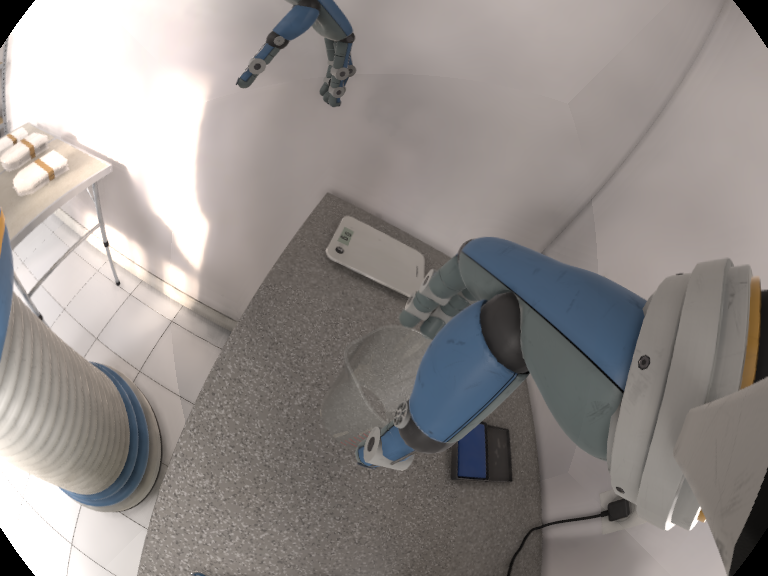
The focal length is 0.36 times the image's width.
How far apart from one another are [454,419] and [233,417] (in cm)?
27.4

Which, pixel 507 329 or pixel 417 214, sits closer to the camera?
pixel 507 329

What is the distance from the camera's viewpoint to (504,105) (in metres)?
0.483

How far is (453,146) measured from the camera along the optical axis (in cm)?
57.4

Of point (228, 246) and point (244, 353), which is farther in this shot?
point (228, 246)

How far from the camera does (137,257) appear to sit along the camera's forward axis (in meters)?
0.974

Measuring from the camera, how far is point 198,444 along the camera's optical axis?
221 mm

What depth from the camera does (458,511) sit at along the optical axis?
301 millimetres

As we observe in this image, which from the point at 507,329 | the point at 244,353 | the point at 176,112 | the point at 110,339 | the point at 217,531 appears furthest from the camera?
the point at 110,339

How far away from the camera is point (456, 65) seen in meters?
0.441

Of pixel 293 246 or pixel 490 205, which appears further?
pixel 490 205

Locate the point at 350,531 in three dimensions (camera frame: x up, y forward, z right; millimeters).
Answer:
(-291, 233, -40)

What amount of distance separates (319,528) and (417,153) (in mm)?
726

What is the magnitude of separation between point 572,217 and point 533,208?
0.134 meters

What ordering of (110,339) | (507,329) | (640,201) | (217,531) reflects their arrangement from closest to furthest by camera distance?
(507,329) → (217,531) → (640,201) → (110,339)

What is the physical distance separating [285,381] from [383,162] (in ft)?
1.772

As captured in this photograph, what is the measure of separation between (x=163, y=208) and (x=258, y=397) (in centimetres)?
94.3

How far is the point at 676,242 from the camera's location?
12.15 inches

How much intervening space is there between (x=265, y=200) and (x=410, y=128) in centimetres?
46.1

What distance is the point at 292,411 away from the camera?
1.012ft

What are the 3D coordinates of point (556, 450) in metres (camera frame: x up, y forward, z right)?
(-0.330, 0.407, 0.350)

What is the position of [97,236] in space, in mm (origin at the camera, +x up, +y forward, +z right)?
(293, 914, -1633)

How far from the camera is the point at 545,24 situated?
0.320 metres
